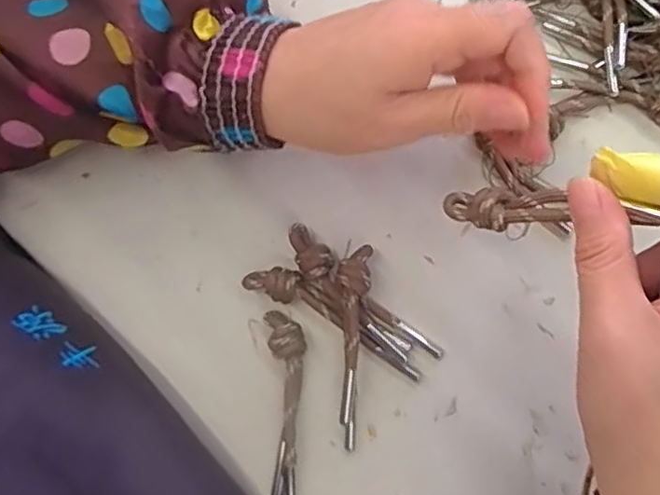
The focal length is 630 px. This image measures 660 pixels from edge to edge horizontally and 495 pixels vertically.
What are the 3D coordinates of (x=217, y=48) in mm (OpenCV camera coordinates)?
(-43, -79, 248)

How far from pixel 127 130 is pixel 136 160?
0.044 m

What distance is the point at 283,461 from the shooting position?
29.4 cm

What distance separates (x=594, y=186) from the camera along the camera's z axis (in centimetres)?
20.0

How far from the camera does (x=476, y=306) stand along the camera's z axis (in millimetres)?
300

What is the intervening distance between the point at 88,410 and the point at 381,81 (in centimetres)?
17.7

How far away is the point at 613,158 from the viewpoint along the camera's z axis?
0.647 feet

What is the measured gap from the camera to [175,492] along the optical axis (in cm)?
27.1

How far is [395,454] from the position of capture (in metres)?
0.293

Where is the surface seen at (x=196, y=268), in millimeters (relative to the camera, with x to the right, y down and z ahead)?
(-64, 9, 325)

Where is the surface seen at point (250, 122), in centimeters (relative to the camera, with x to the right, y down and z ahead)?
(-3.1, -5.0, 25.1)

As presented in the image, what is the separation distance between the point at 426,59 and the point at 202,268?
16.1 centimetres

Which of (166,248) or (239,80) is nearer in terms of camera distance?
(239,80)

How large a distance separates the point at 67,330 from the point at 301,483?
122 millimetres

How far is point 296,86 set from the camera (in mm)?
235

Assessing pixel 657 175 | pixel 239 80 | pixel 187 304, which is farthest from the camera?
pixel 187 304

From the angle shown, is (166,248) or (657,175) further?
(166,248)

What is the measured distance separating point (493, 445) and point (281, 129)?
0.553 feet

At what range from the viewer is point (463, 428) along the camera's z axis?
11.45 inches

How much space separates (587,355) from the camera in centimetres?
19.2

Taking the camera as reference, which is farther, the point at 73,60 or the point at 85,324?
the point at 85,324

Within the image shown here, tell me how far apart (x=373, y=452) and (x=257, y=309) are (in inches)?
3.34

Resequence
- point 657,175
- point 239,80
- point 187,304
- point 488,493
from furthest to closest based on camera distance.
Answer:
point 187,304, point 488,493, point 239,80, point 657,175
